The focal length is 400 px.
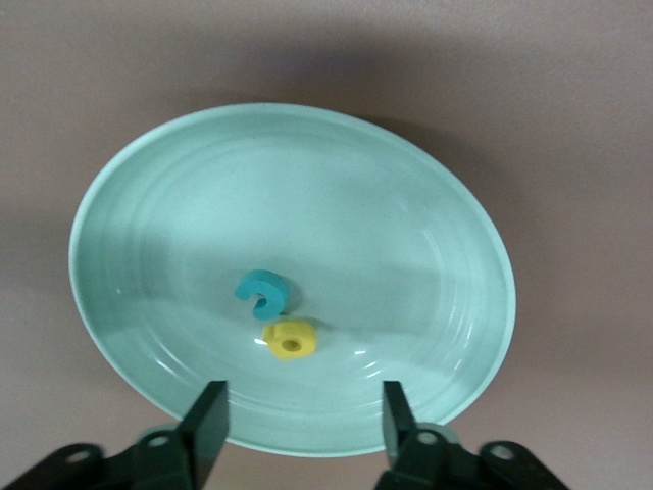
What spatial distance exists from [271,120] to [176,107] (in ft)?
0.15

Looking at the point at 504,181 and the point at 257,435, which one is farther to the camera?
the point at 257,435

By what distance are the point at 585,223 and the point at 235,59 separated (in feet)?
0.51

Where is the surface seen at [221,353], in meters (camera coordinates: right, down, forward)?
(-0.059, 0.057, 0.217)

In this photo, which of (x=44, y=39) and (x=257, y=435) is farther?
(x=257, y=435)

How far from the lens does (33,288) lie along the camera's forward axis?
0.691ft

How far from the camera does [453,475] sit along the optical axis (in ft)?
0.34

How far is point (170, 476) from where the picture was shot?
0.09 m

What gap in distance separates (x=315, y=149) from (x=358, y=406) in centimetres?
14.7

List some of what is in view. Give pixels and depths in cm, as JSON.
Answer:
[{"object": "green plate", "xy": [408, 235], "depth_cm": 17.0}]

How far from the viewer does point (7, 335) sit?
0.23 m

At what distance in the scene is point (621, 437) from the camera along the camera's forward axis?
0.23 metres

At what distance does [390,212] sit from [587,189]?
0.08 meters

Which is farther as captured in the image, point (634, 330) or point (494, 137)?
point (634, 330)

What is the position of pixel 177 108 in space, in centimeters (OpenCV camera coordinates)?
(-6.0, -5.6, 15.6)

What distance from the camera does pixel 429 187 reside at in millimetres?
150

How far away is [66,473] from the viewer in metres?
0.10

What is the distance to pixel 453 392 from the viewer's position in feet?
0.65
